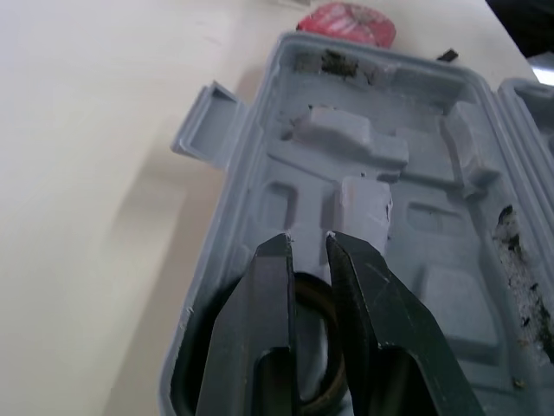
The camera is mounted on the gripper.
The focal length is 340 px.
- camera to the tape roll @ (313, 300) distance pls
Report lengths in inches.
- 4.1 in
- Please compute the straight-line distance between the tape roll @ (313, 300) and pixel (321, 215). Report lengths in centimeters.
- 4.4 cm
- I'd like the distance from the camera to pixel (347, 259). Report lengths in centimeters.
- 8.0 cm
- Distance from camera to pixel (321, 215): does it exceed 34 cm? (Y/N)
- N
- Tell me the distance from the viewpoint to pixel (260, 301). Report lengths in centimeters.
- 6.7 cm
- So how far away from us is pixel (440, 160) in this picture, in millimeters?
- 170 mm
